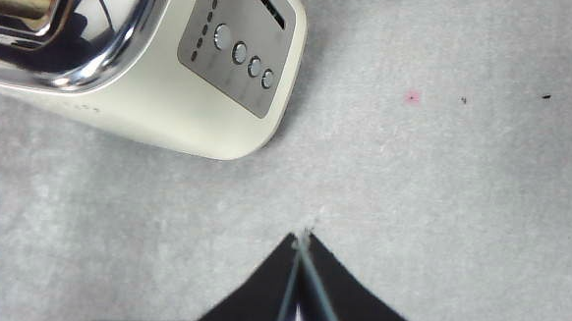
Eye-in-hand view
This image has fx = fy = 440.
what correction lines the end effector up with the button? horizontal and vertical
4.8 centimeters to the left; 4.4 centimeters up
